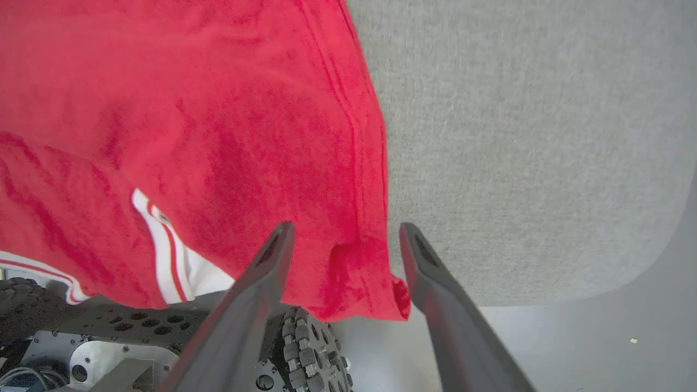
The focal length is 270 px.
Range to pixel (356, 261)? Roughly 149 millimeters
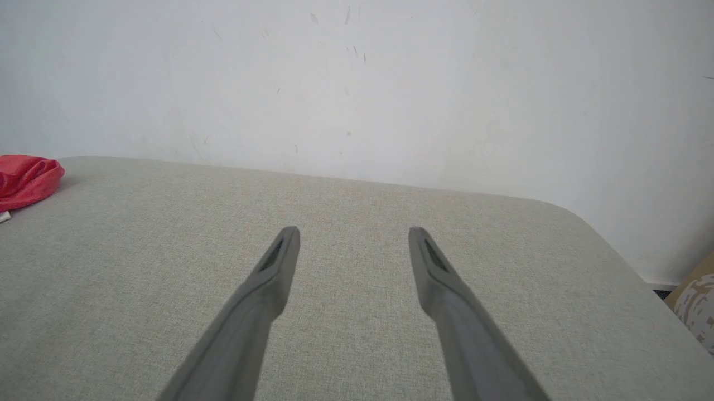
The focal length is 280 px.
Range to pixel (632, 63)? Roughly 465 millimeters
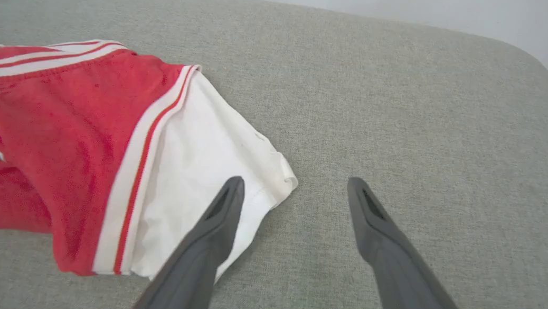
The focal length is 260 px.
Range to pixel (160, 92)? Roughly 210 millimeters
